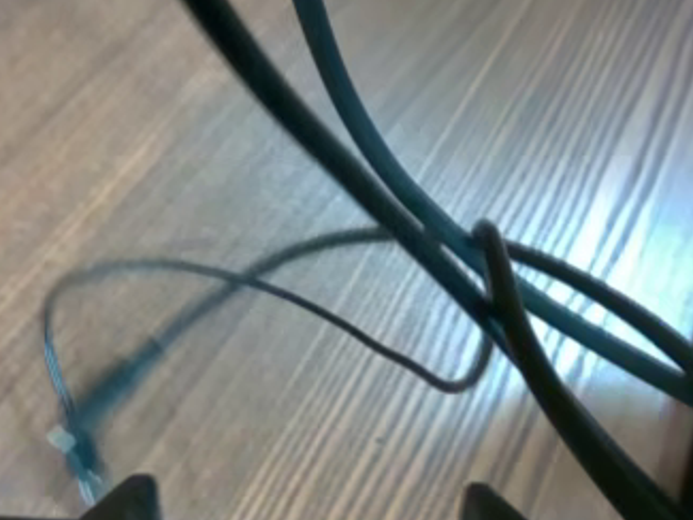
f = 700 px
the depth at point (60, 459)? 29.1cm, roughly.
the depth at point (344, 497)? 33.2cm, roughly.
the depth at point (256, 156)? 37.0cm, roughly.
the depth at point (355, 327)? 36.1cm, roughly.
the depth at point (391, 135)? 40.6cm, roughly.
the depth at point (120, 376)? 31.1cm, roughly.
